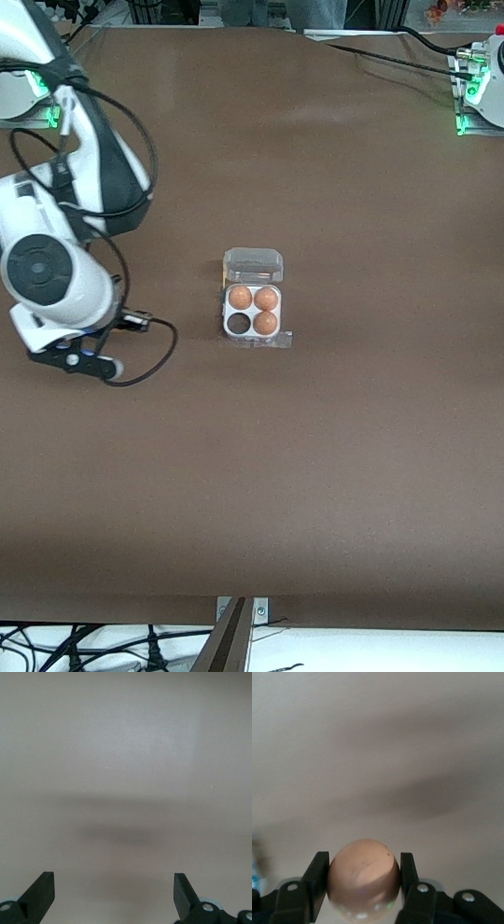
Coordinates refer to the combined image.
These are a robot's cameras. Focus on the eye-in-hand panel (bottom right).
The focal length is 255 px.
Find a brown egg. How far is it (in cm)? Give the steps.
Location: (363, 878)
Endpoints: (336, 910), (390, 850)
Apparent span = sqrt((390 - 336)**2 + (910 - 850)**2) = 81 px
True span ~ 4.2 cm
Depth = focal length * true span / apparent span = 255 * 4.2 / 81 = 13.2 cm
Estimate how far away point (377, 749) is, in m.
0.271
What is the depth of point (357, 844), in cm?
14.7
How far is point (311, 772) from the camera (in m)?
0.274
